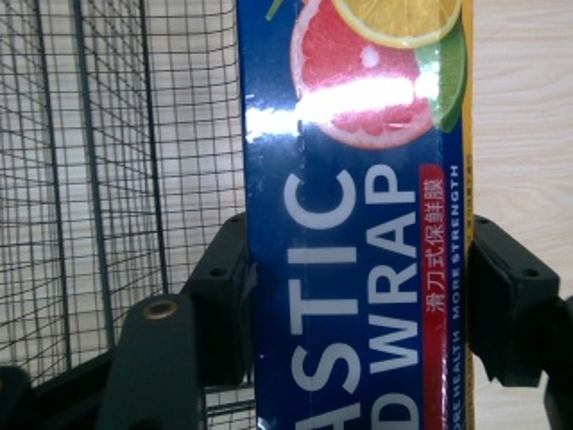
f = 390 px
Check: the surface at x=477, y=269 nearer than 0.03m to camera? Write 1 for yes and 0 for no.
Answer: 0
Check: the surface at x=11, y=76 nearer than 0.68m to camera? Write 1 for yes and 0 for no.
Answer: 1
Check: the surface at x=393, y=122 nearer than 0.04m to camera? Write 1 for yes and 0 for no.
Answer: 0
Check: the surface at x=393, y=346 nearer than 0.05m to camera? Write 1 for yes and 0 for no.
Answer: 0
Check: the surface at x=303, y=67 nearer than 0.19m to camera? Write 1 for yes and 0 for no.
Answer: 1
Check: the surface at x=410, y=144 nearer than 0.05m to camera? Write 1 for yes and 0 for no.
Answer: 0
